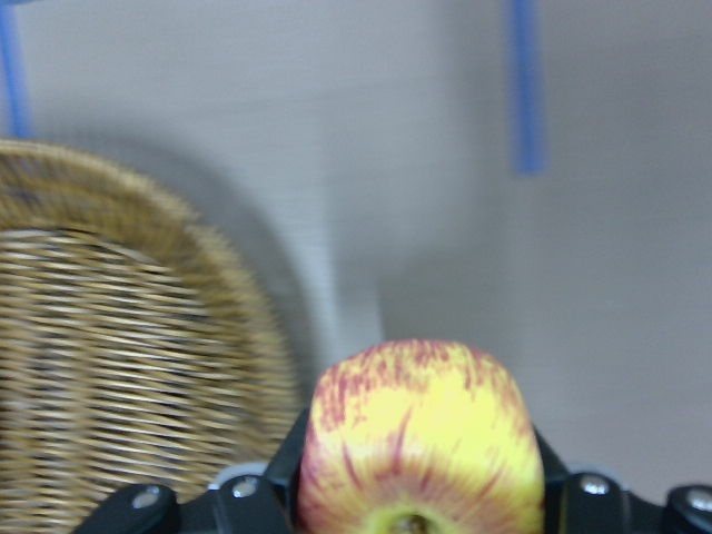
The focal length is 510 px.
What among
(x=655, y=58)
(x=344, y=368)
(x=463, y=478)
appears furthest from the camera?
(x=655, y=58)

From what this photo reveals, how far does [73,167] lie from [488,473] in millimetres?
192

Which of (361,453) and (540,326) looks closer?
(361,453)

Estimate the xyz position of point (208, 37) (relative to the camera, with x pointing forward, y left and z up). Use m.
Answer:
(0.237, 0.070, 0.106)

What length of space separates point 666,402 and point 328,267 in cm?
17.1

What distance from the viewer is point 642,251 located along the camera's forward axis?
23.7cm

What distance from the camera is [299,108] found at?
0.779 feet

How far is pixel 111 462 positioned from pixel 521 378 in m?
0.198

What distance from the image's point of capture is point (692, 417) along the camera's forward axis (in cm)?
24.1

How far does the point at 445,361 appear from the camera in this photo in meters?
0.127

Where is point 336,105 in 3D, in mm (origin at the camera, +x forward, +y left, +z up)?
(237, 11, 74)

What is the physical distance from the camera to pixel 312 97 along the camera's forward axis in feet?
0.778

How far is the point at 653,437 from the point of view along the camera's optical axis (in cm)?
24.2

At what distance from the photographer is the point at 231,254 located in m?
0.227

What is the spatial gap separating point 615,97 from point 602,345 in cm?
11.4

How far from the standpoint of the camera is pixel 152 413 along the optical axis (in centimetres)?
24.0

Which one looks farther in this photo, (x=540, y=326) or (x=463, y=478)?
(x=540, y=326)

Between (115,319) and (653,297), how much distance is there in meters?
0.249

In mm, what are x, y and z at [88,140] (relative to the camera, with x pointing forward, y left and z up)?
(241, 128, 59)

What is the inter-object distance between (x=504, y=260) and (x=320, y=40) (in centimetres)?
13.2

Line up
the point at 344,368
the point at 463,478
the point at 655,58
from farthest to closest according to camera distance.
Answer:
the point at 655,58, the point at 344,368, the point at 463,478

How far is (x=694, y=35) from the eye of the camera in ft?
0.754

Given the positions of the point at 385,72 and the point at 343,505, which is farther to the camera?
the point at 385,72
